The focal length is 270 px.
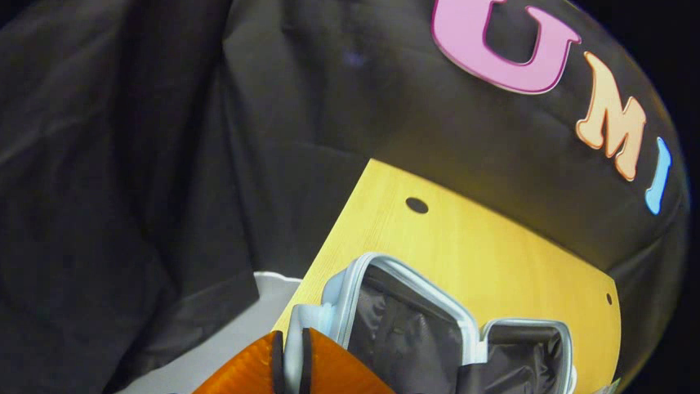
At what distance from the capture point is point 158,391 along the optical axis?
467 millimetres

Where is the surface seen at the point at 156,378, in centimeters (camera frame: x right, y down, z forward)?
(-65.0, 72.3, 50.5)

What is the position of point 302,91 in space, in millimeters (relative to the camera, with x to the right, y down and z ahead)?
(-98, -282, 561)

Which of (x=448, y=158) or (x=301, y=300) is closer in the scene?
(x=301, y=300)

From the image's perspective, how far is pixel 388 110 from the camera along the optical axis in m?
0.564

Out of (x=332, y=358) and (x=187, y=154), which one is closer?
(x=332, y=358)

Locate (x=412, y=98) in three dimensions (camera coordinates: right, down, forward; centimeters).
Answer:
(14.6, -24.6, 53.2)

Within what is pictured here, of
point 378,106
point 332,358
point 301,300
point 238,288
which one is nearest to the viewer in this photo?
point 332,358

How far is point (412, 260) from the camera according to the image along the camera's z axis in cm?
42.1

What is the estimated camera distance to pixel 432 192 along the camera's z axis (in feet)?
2.017

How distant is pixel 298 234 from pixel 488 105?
2.407ft

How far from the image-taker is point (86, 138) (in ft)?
0.782

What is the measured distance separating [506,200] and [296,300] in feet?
1.989

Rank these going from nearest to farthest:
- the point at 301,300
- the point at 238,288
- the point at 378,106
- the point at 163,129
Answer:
the point at 301,300 → the point at 163,129 → the point at 378,106 → the point at 238,288

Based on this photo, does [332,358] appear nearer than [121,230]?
Yes

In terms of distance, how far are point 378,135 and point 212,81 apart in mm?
411

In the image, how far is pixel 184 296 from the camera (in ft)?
2.154

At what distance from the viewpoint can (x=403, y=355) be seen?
247mm

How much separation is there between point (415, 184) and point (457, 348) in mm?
436

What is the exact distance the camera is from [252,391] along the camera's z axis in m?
0.065

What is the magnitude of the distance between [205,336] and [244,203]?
0.581 m

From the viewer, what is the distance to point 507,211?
64.0 centimetres

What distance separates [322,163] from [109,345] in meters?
0.831
